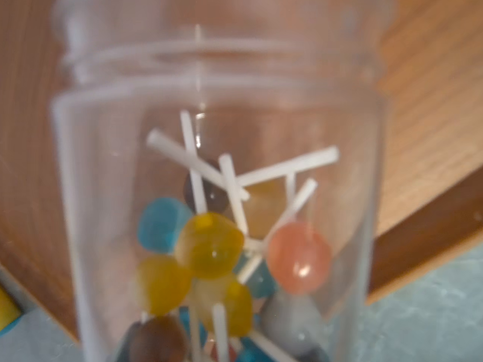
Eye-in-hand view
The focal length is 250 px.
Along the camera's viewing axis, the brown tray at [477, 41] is 2.6 inches out.
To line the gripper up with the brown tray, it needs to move 2.7 inches to the right.
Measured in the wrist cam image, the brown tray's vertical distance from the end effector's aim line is 3.6 inches up.
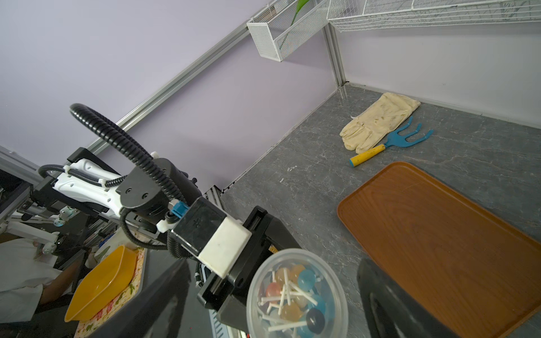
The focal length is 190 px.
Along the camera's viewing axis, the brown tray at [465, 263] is 13.2 inches out.
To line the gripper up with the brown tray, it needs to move 13.4 inches to the right.
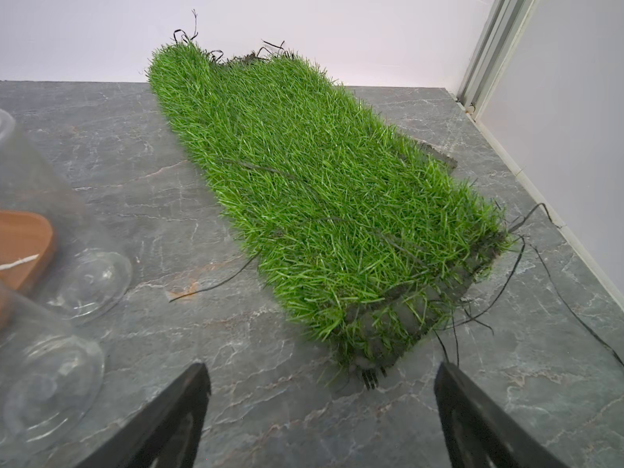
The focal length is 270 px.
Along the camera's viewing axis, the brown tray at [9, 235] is 7.7 inches out.
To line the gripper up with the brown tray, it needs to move 9.1 inches to the left.
